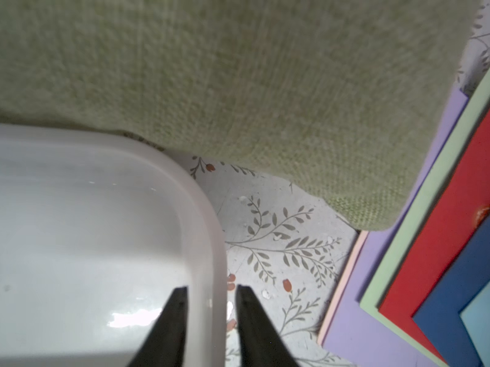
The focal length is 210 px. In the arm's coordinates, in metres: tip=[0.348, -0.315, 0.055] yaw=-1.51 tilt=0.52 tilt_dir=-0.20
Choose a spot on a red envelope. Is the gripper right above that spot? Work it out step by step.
Red envelope: at (443, 242)
Going straight down, the gripper lands at: (218, 297)
Error right in the image ~ 0.186 m
Error up in the image ~ 0.006 m
Image right, in the arm's axes = (cos(yaw), sin(yaw)) = (cos(-1.51), sin(-1.51)) = (0.061, -0.998)
Image up, in the arm's axes = (-sin(yaw), cos(yaw)) = (0.998, 0.061)
Move = error right * image right + error up * image up = 0.186 * (0.061, -0.998) + 0.006 * (0.998, 0.061) = (0.017, -0.185) m
New position = tip + move = (0.348, -0.315) + (0.017, -0.185) = (0.365, -0.500) m
Distance to move = sqrt(0.017**2 + (-0.185)**2) = 0.186 m
Lined up (within 0.02 m)? 0.186 >= 0.02, so no
